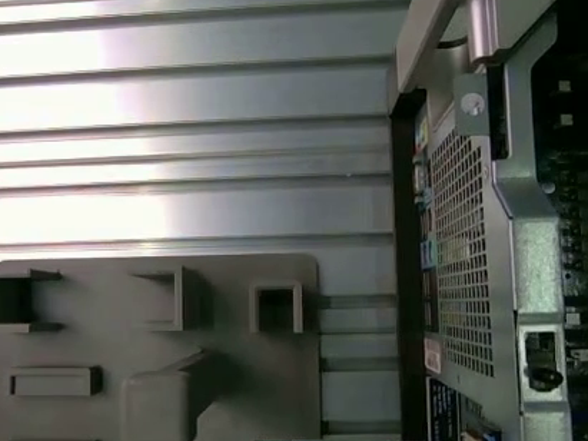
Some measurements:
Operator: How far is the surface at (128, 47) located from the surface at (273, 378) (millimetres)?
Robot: approximately 243 mm
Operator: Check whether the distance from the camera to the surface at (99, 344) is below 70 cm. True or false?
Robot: true
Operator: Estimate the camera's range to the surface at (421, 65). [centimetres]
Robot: approximately 29.0 cm
